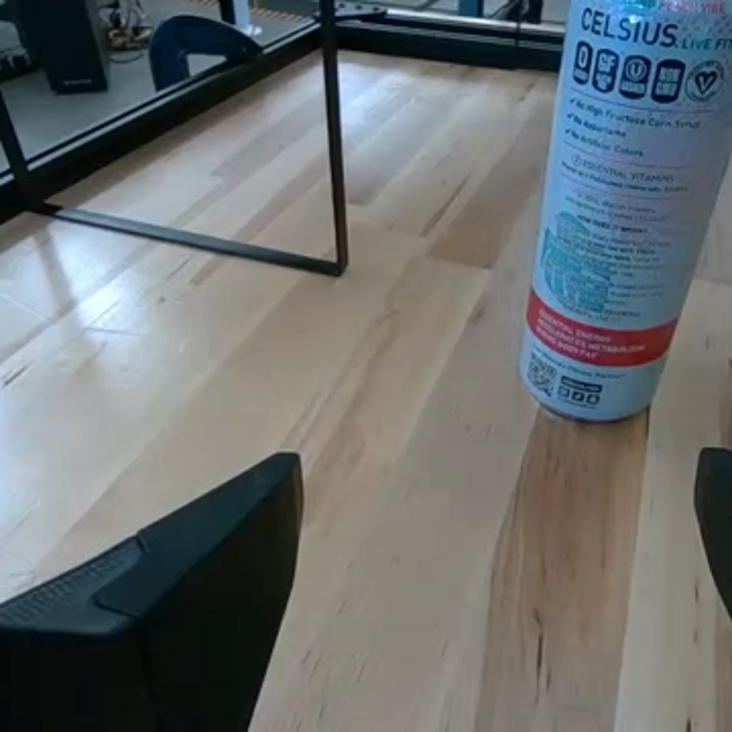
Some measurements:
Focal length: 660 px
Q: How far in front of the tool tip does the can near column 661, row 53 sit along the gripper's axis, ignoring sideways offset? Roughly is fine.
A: 9 cm
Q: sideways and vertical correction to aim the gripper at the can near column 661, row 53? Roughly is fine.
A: 5 cm to the right and 8 cm up
